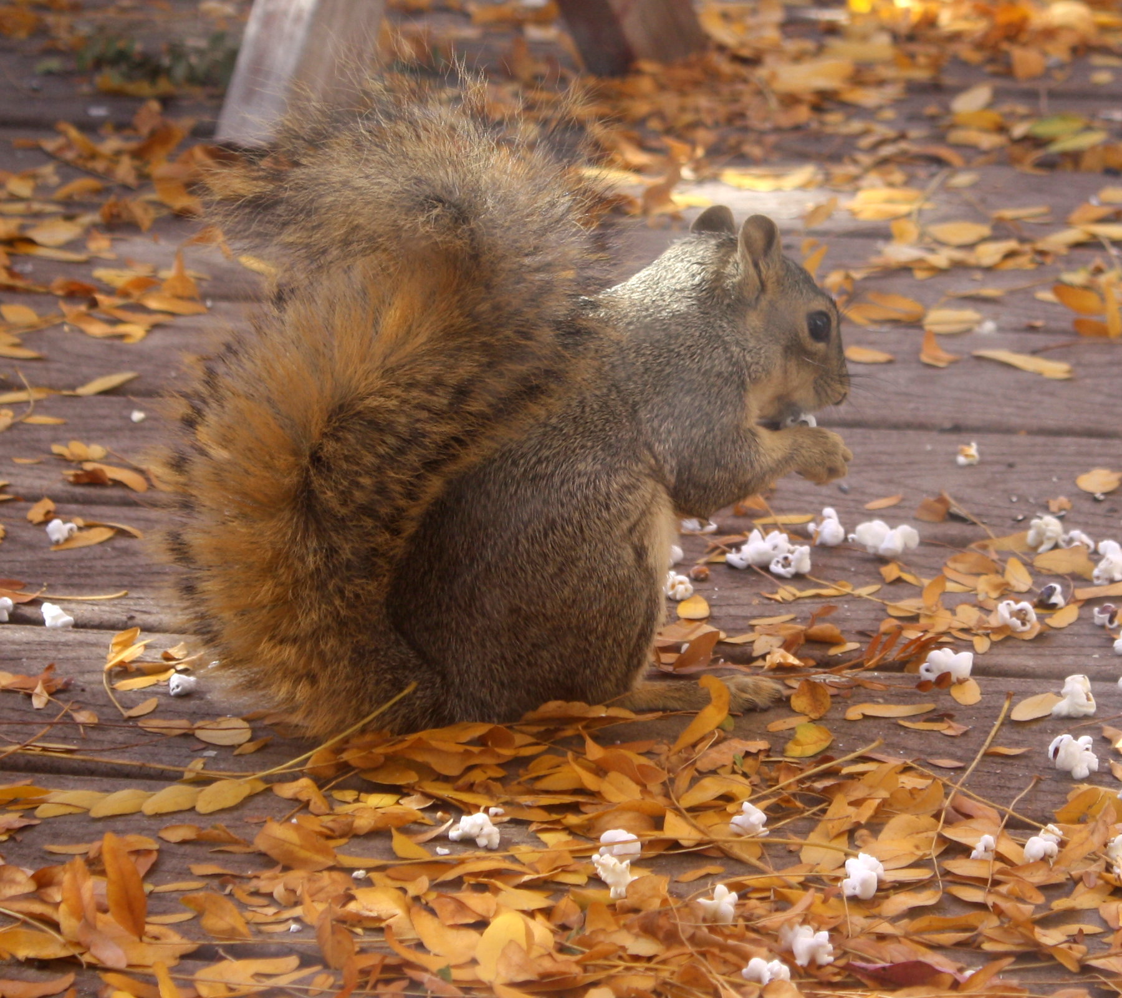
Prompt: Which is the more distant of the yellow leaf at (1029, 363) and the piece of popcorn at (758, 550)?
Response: The yellow leaf is more distant.

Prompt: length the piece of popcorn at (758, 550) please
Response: Looks like 2.9 cm.

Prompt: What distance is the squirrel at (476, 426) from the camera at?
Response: 69.5 cm or so.

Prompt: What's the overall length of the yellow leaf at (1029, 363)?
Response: It's 4.8 cm long.

